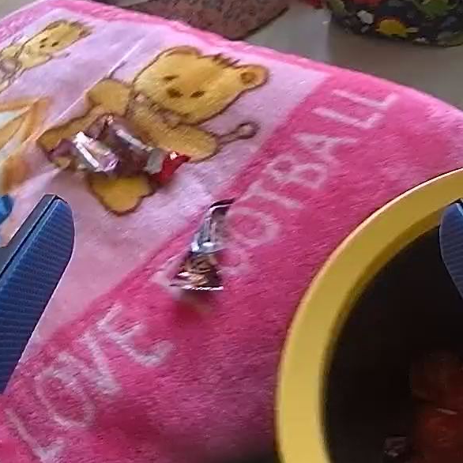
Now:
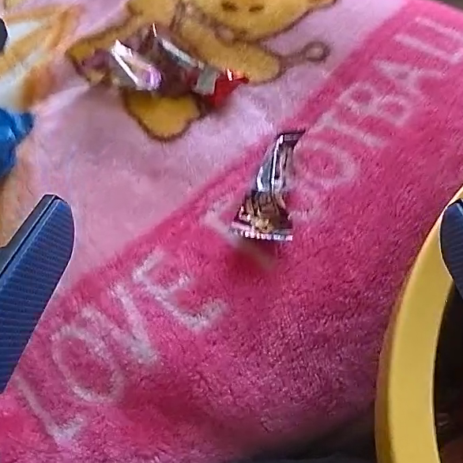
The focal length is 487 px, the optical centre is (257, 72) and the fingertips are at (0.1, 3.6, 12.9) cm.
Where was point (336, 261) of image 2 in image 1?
[261, 306]
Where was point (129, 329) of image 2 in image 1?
[96, 368]
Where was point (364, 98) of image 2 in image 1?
[286, 167]
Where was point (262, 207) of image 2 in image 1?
[198, 265]
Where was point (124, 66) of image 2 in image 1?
[85, 154]
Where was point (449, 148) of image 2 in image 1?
[359, 205]
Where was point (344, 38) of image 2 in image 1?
[271, 115]
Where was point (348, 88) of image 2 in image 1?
[272, 160]
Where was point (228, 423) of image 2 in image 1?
[179, 440]
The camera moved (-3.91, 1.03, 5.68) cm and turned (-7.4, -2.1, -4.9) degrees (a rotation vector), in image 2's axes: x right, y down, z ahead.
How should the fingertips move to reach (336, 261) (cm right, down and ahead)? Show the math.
Same point in image 1: (261, 306)
Lens distortion: too large to triangulate
Estimated depth ~ 23.4 cm
Right of the camera ~ 4.1 cm
Down from the camera ~ 9.7 cm
From the fingertips = (right, down, depth) - fingertips = (4.1, 9.7, 23.4) - (0.1, 3.6, 12.9) = (4.0, 6.1, 10.5) cm
Would the fingertips close on that exact spot? no
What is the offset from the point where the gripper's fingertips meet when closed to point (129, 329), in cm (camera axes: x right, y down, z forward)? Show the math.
Same point in image 1: (96, 368)
Lens distortion: too large to triangulate
Estimated depth ~ 21.3 cm
Right of the camera ~ -6.4 cm
Down from the camera ~ 12.9 cm
From the fingertips = (right, down, depth) - fingertips = (-6.4, 12.9, 21.3) - (0.1, 3.6, 12.9) = (-6.5, 9.3, 8.4) cm
Would the fingertips close on that exact spot? no
